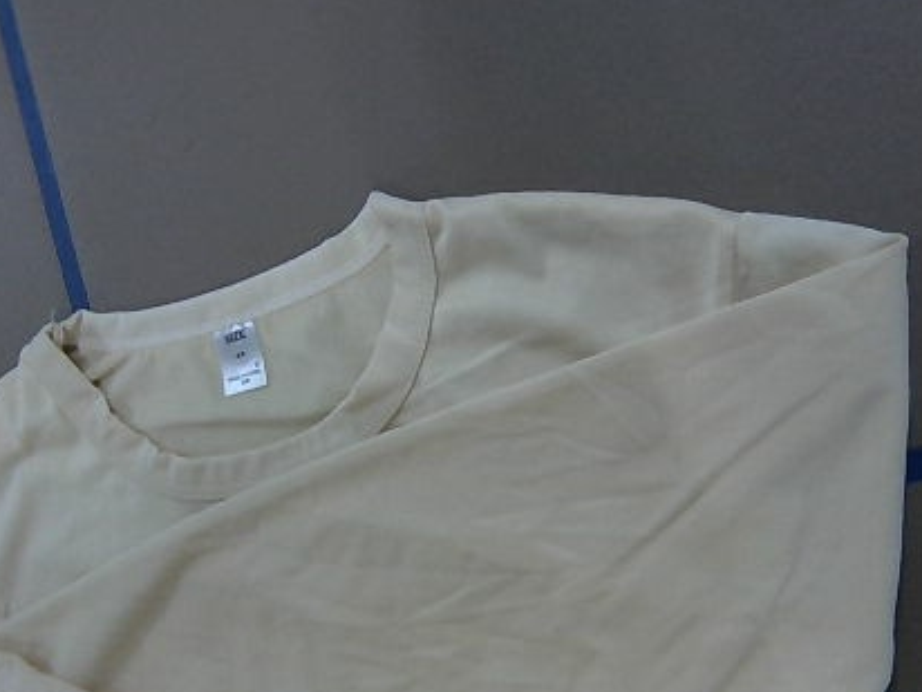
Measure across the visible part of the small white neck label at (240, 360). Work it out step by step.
True size: about 2.7 cm
Endpoints: (235, 322), (245, 391)
Apparent size = sqrt((245 - 235)^2 + (391 - 322)^2) = 70 px
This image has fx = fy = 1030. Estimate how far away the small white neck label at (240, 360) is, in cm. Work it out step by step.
Depth = focal length * true size / apparent size = 1030 * 2.7 / 70 = 39.7 cm
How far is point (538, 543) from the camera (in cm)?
35.6
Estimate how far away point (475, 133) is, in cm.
36.1
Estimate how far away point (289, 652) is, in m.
0.40
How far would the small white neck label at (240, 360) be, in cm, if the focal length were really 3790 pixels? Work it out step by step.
Depth = focal length * true size / apparent size = 3790 * 2.7 / 70 = 146.2 cm
